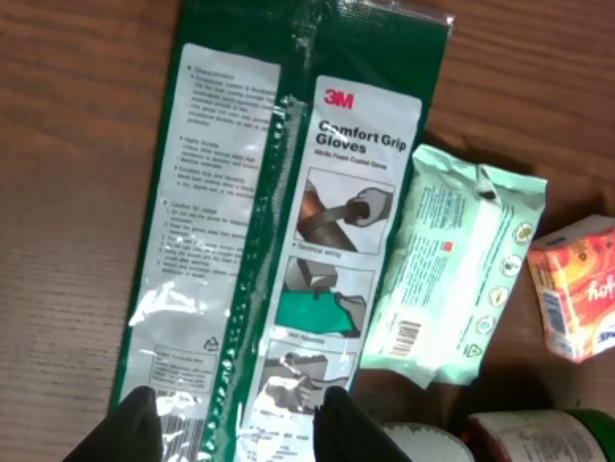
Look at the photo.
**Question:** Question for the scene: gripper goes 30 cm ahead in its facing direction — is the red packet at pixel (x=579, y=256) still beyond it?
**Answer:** no

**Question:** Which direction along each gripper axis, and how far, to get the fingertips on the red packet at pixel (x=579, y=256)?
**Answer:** Using the gripper's own axes, the move from the fingertips to the red packet at pixel (x=579, y=256) is 195 mm to the right, 68 mm down and 184 mm forward.

